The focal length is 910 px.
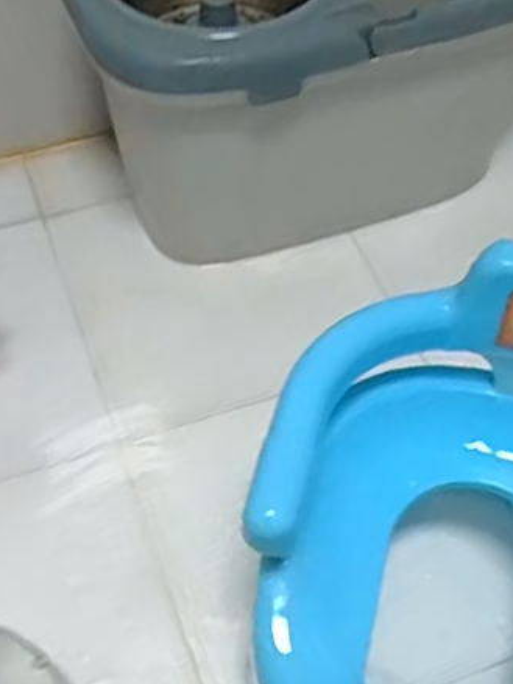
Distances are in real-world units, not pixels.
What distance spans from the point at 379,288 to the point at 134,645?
0.44 m

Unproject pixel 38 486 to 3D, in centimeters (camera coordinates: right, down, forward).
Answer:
(-19.0, 12.5, 79.2)

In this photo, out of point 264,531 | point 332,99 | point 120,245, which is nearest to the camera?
point 264,531

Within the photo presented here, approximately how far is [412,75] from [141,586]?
520 millimetres

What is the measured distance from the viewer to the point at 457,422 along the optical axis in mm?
647

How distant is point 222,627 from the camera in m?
0.70

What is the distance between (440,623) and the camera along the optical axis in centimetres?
70.2

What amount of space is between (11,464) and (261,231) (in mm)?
326

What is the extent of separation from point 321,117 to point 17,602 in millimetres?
496

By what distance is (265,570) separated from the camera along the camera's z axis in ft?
1.90

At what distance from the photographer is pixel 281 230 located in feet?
3.01

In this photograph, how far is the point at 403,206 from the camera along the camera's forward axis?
0.98m

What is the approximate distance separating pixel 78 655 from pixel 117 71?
45.8 cm

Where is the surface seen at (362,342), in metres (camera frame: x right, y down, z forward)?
(0.069, 0.001, 0.592)

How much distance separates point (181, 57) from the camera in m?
0.74

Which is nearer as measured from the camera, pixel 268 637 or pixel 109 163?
pixel 268 637

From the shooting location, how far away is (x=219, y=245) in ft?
2.99

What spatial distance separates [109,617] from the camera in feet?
2.37

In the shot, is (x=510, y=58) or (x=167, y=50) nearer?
(x=167, y=50)

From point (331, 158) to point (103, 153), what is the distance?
10.79 inches

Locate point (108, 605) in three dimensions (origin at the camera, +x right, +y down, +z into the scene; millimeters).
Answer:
(-120, 213, 729)

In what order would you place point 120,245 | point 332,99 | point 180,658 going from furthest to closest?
point 120,245
point 332,99
point 180,658

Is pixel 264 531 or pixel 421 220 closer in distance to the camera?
pixel 264 531
